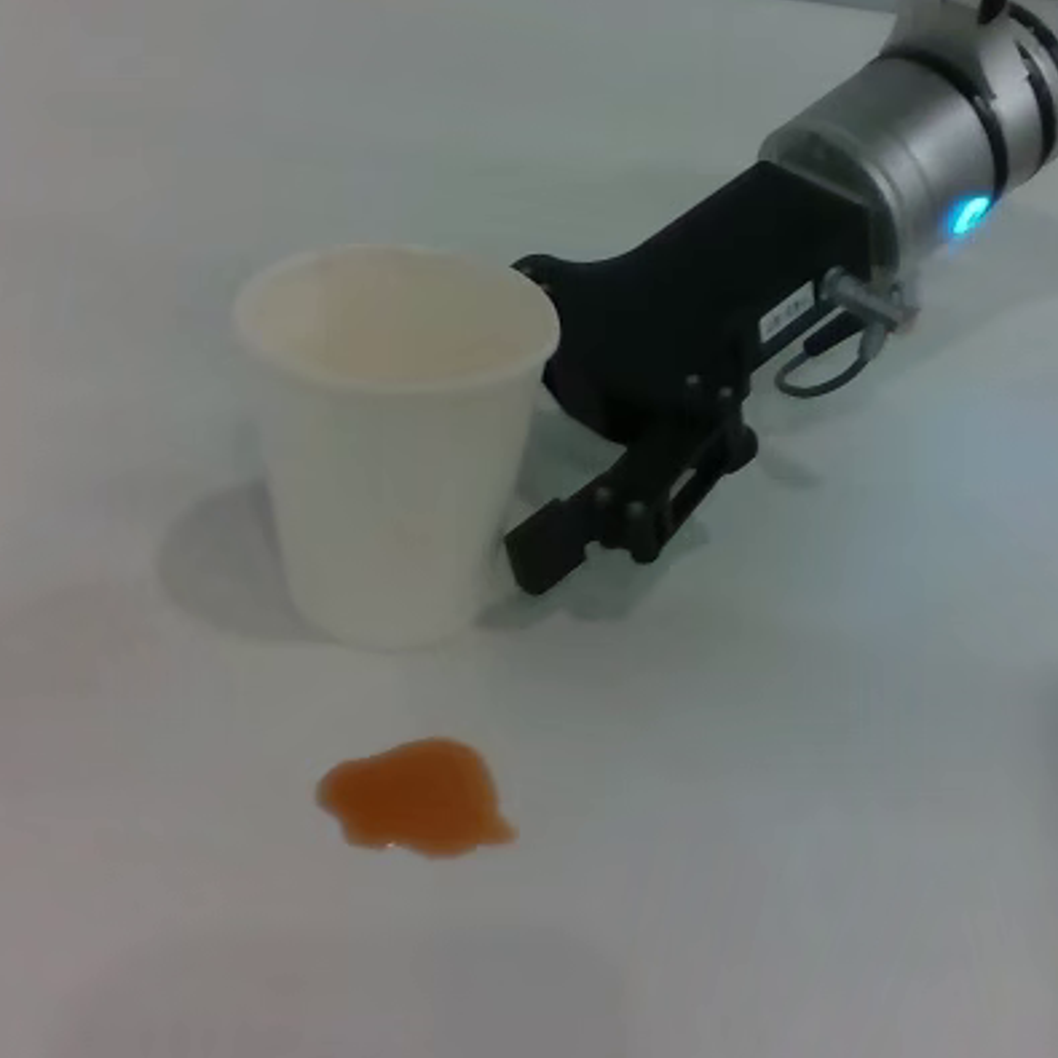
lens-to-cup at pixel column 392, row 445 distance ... 14.6 in.
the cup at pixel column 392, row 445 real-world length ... 3.9 in.
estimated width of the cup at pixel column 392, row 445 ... 2.4 in.
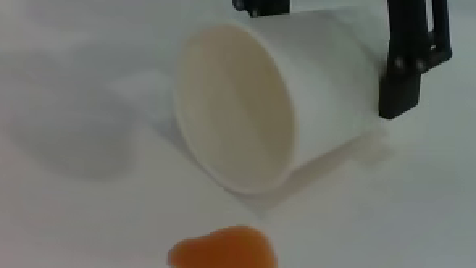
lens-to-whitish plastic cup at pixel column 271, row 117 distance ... 15.0 in.
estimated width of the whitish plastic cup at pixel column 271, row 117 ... 3.3 in.
